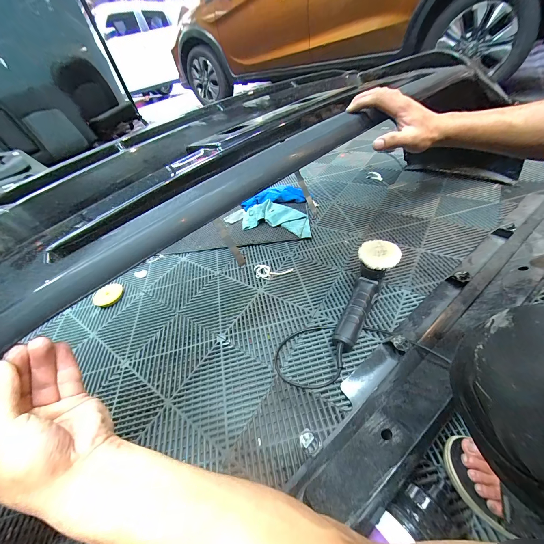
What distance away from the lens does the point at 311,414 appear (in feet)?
1.73

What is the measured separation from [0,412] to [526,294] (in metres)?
0.91

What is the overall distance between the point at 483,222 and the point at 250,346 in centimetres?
91.9

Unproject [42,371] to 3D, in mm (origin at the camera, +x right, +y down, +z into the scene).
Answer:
(-202, 87, 214)

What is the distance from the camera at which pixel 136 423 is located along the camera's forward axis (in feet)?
1.86

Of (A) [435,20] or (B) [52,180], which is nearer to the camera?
(B) [52,180]

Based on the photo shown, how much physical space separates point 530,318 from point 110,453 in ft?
1.21

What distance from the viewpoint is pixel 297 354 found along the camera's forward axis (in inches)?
24.87

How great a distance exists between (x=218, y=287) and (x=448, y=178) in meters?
1.12

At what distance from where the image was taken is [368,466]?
41.4 centimetres

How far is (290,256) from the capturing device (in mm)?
899

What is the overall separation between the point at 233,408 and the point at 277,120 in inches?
23.44

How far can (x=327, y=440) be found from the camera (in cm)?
48.4

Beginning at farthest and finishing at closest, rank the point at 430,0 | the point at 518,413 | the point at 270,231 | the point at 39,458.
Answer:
the point at 430,0 > the point at 270,231 > the point at 518,413 > the point at 39,458

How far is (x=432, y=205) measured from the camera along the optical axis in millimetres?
977

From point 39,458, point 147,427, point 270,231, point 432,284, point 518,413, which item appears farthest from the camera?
point 270,231

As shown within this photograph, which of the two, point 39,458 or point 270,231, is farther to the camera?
point 270,231

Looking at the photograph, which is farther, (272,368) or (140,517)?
(272,368)

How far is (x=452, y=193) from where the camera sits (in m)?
1.02

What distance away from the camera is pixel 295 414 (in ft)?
1.75

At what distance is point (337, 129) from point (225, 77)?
8.509 ft

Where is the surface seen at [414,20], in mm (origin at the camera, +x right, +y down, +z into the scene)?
(940, -1654, 1599)

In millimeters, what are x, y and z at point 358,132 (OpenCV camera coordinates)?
(140, -228, 395)
